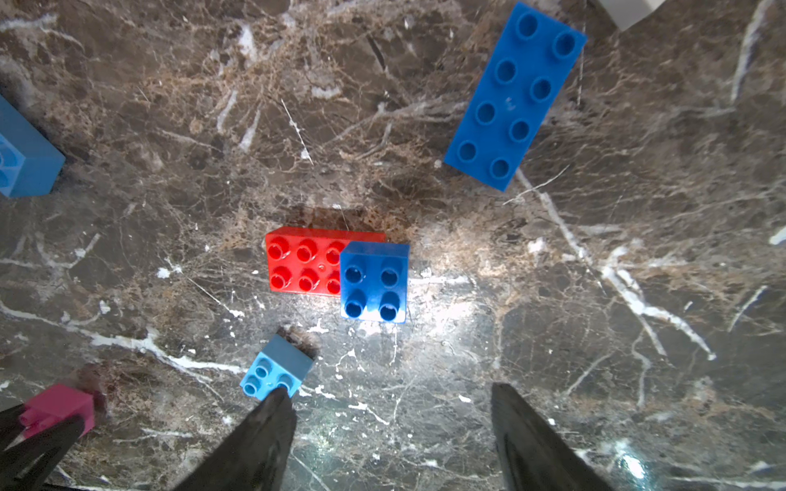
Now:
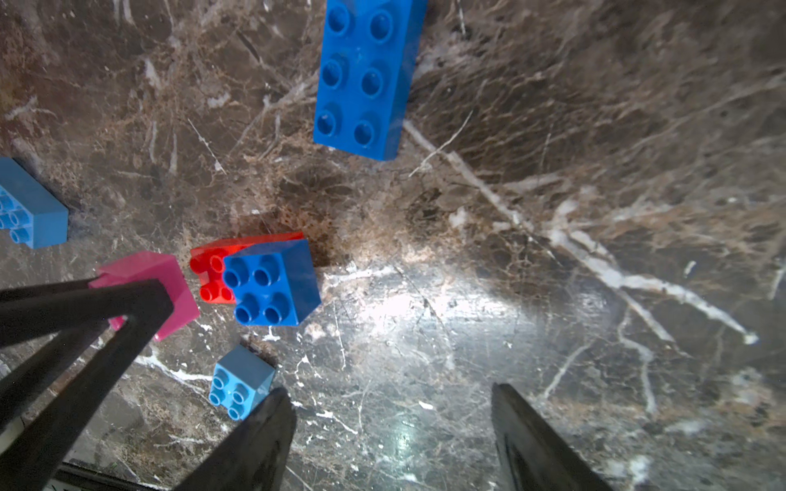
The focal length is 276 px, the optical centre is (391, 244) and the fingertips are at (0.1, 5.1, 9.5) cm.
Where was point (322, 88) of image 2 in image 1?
[472, 120]
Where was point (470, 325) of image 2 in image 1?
[522, 332]
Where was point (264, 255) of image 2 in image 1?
[389, 256]
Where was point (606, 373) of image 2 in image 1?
[616, 376]
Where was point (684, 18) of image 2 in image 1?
[723, 140]
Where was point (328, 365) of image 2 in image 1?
[376, 360]
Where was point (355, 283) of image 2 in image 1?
[426, 287]
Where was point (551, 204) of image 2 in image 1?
[609, 247]
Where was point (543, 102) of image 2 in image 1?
[623, 172]
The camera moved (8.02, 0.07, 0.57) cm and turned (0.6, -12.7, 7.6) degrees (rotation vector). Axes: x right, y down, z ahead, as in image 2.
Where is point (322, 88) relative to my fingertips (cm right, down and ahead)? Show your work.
Match in image 1: (472, 120)
Lens distortion: small
With the camera's turn undone = (472, 120) rotated by (-0.6, 12.7, -7.6) degrees = (524, 98)
Shift in x = 524 - 322 = 202 px
Pixels from centre = 524 - 391 = 133 px
Depth = (focal length * move right - pixels from centre * move ahead) / shift = (276 * 8.02 - 133 * 0.57) / 202 = (2213.52 - 75.81) / 202 = 2137.71 / 202 = 10.6 cm
Right of the camera ~ -2.6 cm
Down from the camera ~ -5.6 cm
Offset = (right, down, depth) - fingertips = (-2.6, -5.6, 10.6) - (0.1, 5.1, 9.5) = (-2.7, -10.7, 1.1) cm
Between the fingers? no
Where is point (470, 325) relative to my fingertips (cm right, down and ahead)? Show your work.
Match in image 1: (522, 332)
Lens distortion: small
With the camera's turn undone = (522, 332) rotated by (-0.6, 12.7, -7.6) degrees = (621, 324)
Shift in x = 621 - 470 = 151 px
Pixels from centre = 621 - 391 = 230 px
Depth = (focal length * move right - pixels from centre * move ahead) / shift = (276 * 8.02 - 230 * 0.57) / 151 = (2213.52 - 131.1) / 151 = 2082.42 / 151 = 13.8 cm
Right of the camera ~ 4.0 cm
Down from the camera ~ 3.8 cm
Offset = (right, down, depth) - fingertips = (4.0, 3.8, 13.8) - (0.1, 5.1, 9.5) = (3.9, -1.3, 4.3) cm
Between the fingers? no
